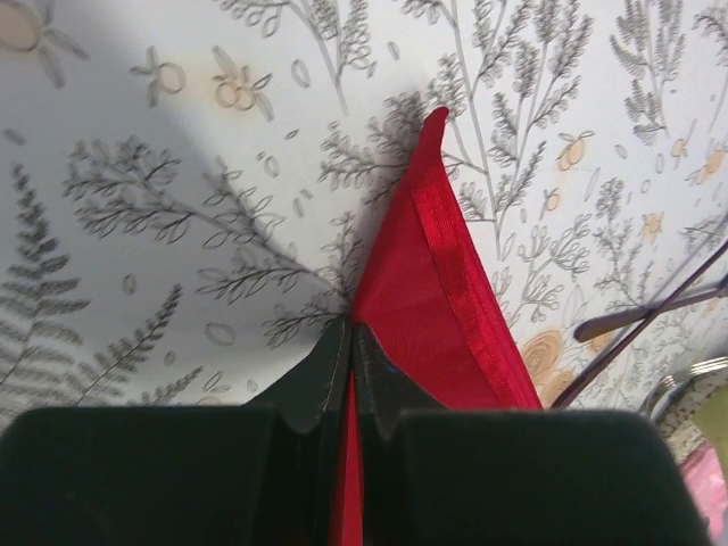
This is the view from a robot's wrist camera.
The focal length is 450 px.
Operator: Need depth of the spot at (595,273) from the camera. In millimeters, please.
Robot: 216 millimeters from the camera.
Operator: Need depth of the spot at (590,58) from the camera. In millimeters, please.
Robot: 153 millimeters from the camera.
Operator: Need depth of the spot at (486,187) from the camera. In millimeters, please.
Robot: 156 millimeters from the camera.
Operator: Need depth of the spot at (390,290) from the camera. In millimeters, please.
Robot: 152 millimeters from the camera.
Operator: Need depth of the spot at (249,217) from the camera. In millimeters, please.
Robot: 118 millimeters from the camera.
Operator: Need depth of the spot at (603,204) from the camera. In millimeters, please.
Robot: 194 millimeters from the camera.
